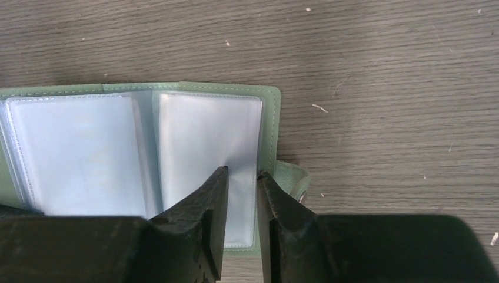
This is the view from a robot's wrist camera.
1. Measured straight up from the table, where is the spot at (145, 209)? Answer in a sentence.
It's 0.7 inches up.
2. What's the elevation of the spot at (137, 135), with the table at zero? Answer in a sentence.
It's 0.7 inches up.
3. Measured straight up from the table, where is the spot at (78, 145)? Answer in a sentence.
Its height is 1.1 inches.
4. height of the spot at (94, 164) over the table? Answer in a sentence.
Its height is 1.0 inches.
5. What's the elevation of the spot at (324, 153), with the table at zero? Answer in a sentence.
Its height is 0.0 inches.
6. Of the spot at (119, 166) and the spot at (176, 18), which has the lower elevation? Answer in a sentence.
The spot at (176, 18) is lower.
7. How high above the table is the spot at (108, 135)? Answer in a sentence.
It's 0.8 inches up.
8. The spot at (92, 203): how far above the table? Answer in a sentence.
It's 1.0 inches up.
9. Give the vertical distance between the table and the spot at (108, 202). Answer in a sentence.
Its height is 0.9 inches.
